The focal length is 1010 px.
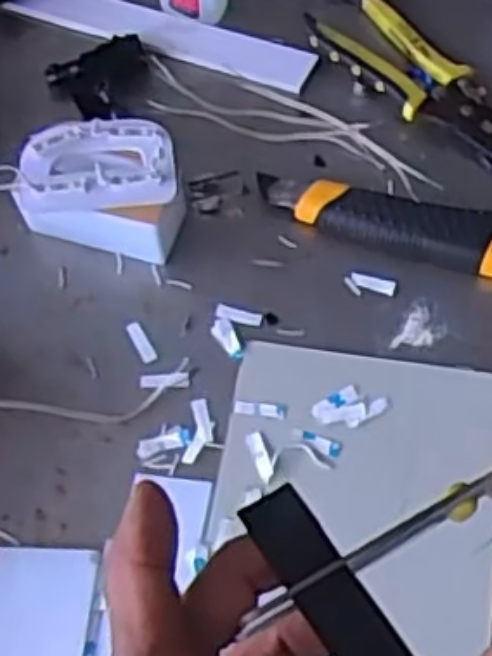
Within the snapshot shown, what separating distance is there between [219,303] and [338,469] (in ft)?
0.374

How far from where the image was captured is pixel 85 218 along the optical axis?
0.553 meters

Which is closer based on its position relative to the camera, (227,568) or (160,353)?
(227,568)

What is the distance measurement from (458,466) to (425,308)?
91mm

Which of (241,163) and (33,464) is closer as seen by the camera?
(33,464)

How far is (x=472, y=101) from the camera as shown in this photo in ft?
1.974

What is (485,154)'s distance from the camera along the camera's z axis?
58.8cm

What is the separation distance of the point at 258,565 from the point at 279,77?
0.408 metres

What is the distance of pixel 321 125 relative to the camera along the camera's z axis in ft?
1.984

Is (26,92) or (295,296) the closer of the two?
(295,296)

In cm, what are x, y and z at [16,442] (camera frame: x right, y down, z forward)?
(-11.5, 5.7, 53.5)

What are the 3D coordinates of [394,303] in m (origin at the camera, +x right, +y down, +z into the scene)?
(0.081, -0.013, 0.553)

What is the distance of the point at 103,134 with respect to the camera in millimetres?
559

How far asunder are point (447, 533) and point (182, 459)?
5.37 inches

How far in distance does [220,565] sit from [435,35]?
17.42 inches

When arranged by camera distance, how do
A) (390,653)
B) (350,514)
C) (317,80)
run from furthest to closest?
(317,80)
(350,514)
(390,653)

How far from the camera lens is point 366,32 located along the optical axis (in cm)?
64.4

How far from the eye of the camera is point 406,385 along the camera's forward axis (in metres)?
0.527

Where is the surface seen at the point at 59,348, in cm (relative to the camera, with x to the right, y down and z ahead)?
(-9.9, 1.0, 56.0)

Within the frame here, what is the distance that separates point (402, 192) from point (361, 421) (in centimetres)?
14.1

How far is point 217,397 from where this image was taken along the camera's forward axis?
0.535 metres

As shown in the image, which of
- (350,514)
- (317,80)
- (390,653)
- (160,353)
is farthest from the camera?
(317,80)

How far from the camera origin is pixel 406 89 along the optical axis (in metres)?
0.599
